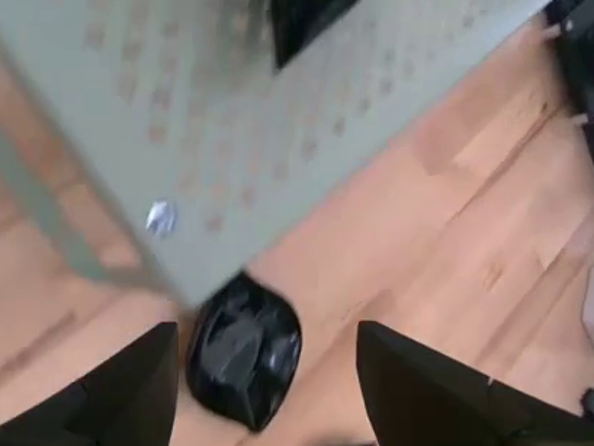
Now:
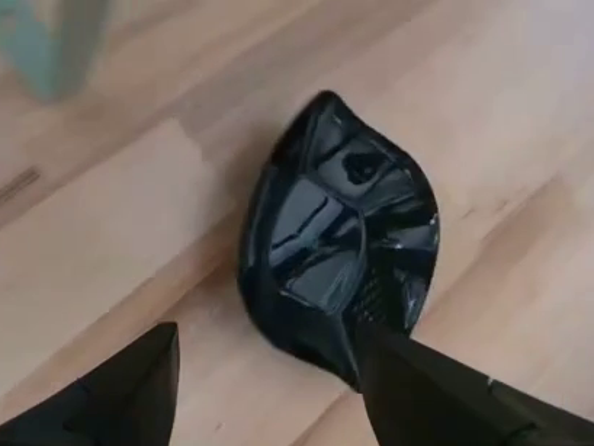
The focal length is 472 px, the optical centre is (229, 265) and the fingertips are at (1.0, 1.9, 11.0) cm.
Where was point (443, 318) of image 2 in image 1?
[312, 384]
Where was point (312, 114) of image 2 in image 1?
[230, 288]
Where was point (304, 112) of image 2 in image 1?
[225, 287]
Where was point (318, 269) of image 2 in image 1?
[233, 364]
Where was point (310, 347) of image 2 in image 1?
[226, 408]
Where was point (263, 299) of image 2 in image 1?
[200, 382]
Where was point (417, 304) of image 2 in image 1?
[289, 381]
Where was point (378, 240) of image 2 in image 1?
[265, 345]
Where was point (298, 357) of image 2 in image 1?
[219, 414]
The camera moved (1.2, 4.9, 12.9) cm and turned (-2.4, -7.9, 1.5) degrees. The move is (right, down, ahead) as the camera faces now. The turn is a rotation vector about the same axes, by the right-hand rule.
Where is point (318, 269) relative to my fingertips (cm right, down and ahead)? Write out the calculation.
Match in image 1: (233, 364)
Lens distortion: small
Corrected for the turn = (233, 364) rotated by (2.4, 7.9, -1.5) degrees = (301, 343)
Parallax in y = 343 − 269 = 74 px
Pixels from centre = 343 − 265 = 78 px
Depth = (focal length × move down − pixels from centre × move ahead) ÷ parallax = (472 × 4.9 − 78 × 12.9) ÷ 74 = (2312.8 − 1006.2) ÷ 74 = 1306.6 ÷ 74 = 17.7 cm
Right of the camera = (x − centre x) × depth ÷ focal length = (318 − 229) × 17.7 ÷ 472 = 3.3 cm
Down from the camera = (y − centre y) × depth ÷ focal length = (269 − 265) × 17.7 ÷ 472 = 0.1 cm
From the fingertips = (right, down, depth) − fingertips = (3.3, 0.1, 17.7) − (1.0, 1.9, 11.0) = (2.3, -1.8, 6.7) cm
Between the fingers? no
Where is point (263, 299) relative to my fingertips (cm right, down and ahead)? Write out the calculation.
Match in image 1: (200, 382)
Lens distortion: small
Corrected for the turn = (200, 382) rotated by (2.4, 7.9, -1.5) degrees = (268, 361)
Parallax in y = 361 − 299 = 62 px
Pixels from centre = 361 − 265 = 96 px
Depth = (focal length × move down − pixels from centre × move ahead) ÷ parallax = (472 × 4.9 − 96 × 12.9) ÷ 62 = (2312.8 − 1238.4) ÷ 62 = 1074.4 ÷ 62 = 17.3 cm
Right of the camera = (x − centre x) × depth ÷ focal length = (263 − 229) × 17.3 ÷ 472 = 1.2 cm
Down from the camera = (y − centre y) × depth ÷ focal length = (299 − 265) × 17.3 ÷ 472 = 1.2 cm
From the fingertips = (right, down, depth) − fingertips = (1.2, 1.2, 17.3) − (1.0, 1.9, 11.0) = (0.2, -0.7, 6.3) cm
Between the fingers? no
